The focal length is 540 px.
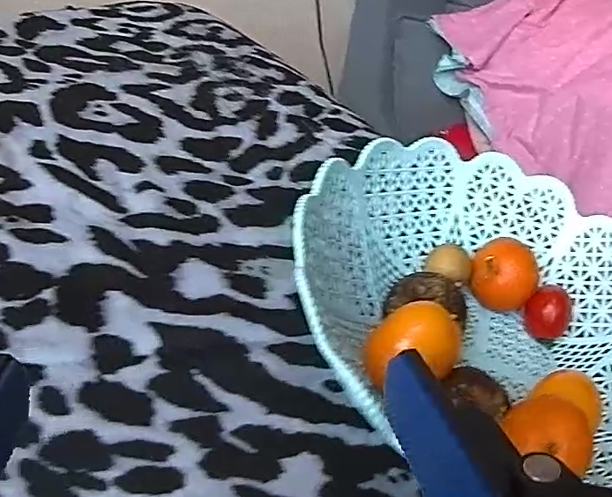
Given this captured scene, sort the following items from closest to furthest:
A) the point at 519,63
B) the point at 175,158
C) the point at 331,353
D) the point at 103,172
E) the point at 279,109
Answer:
the point at 331,353, the point at 103,172, the point at 175,158, the point at 279,109, the point at 519,63

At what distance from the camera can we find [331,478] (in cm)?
19.3

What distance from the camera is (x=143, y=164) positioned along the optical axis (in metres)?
0.302

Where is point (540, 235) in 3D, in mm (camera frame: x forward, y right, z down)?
(307, 142, -6)

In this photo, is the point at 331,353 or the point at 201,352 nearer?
the point at 331,353

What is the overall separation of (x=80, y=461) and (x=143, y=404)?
0.034 metres

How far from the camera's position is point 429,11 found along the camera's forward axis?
1.272 meters

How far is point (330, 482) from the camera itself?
0.191 metres

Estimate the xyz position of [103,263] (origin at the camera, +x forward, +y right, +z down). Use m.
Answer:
(0.241, -0.094, 0.008)

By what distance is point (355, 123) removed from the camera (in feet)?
1.322

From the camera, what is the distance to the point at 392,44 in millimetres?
1270

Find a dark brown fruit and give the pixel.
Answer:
[429,293]

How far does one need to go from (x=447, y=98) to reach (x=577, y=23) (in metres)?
0.381

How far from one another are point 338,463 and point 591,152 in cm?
94.1

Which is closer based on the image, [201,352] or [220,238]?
[201,352]

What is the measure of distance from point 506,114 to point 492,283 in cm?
94.6

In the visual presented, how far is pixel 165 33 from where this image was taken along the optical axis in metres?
0.456

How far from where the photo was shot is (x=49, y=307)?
214mm
